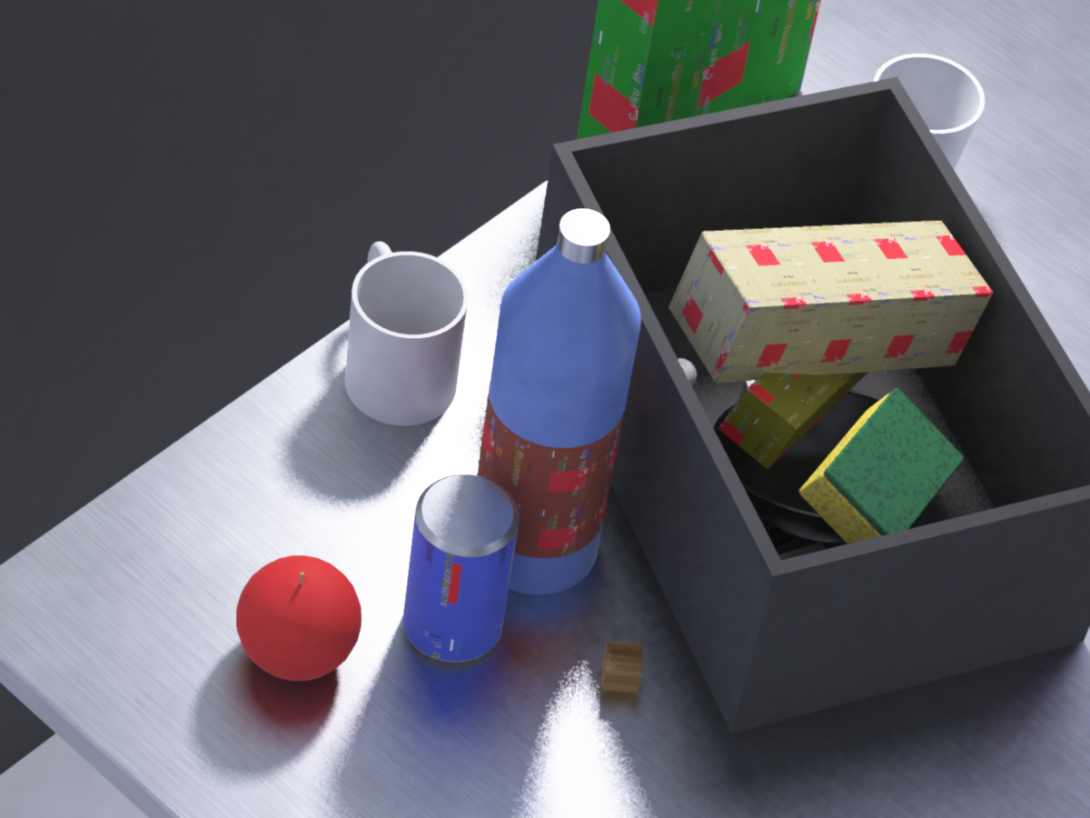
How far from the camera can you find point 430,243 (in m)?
3.08

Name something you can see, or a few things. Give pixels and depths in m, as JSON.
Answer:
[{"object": "sponge", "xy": [882, 472], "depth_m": 1.996}, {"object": "box", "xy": [828, 299], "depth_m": 2.038}]

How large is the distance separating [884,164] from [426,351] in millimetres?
367

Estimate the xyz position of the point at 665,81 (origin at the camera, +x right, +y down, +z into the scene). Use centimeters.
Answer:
(8.7, -23.6, 227.3)

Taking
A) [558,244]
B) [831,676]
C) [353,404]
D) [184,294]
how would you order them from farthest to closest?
1. [184,294]
2. [353,404]
3. [831,676]
4. [558,244]

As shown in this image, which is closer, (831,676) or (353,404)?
(831,676)

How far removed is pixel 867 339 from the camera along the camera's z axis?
208.1 centimetres

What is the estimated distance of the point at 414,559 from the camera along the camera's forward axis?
2003 millimetres

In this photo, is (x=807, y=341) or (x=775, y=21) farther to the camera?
(x=775, y=21)

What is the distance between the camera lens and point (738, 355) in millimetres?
2036

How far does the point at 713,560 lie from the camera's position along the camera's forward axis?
6.588 ft

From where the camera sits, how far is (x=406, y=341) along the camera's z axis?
2115 mm

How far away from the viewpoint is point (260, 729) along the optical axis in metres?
2.01

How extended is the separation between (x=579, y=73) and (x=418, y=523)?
120.0cm

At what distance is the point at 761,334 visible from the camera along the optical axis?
203.0 centimetres

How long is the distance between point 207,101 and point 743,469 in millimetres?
708

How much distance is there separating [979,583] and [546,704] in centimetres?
29.0

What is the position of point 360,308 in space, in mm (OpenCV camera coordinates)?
(-125, -68, 2125)
